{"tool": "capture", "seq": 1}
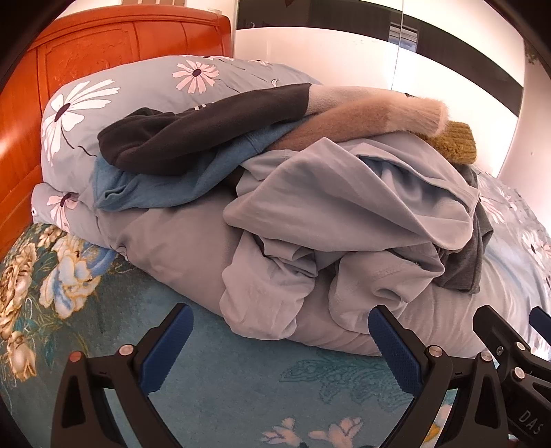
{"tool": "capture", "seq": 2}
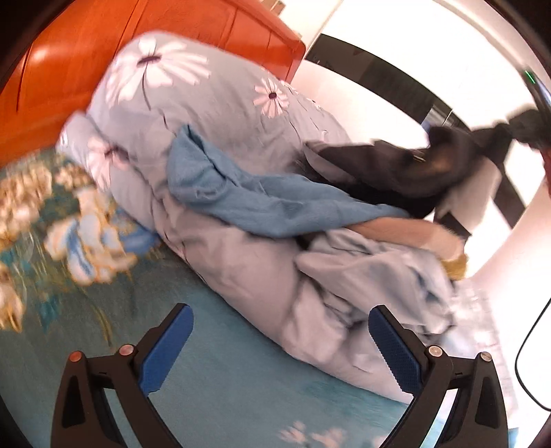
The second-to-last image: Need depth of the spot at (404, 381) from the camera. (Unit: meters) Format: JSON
{"value_m": 0.061}

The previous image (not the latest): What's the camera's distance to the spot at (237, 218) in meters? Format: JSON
{"value_m": 0.155}

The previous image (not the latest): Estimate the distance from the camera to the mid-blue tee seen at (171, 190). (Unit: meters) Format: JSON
{"value_m": 0.190}

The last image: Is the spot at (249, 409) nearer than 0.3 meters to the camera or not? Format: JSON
{"value": true}

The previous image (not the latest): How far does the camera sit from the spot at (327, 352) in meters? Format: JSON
{"value_m": 0.173}

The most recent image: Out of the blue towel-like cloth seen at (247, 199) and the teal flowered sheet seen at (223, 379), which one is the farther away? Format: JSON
{"value": "blue towel-like cloth"}

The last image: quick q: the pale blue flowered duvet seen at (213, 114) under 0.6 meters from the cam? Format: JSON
{"value": true}

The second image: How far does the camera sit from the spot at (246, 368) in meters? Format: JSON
{"value_m": 0.191}

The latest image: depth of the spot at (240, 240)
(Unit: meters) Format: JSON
{"value_m": 0.222}

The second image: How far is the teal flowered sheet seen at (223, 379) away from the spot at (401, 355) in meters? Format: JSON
{"value_m": 0.172}

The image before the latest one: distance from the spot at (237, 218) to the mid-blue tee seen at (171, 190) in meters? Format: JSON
{"value_m": 0.091}

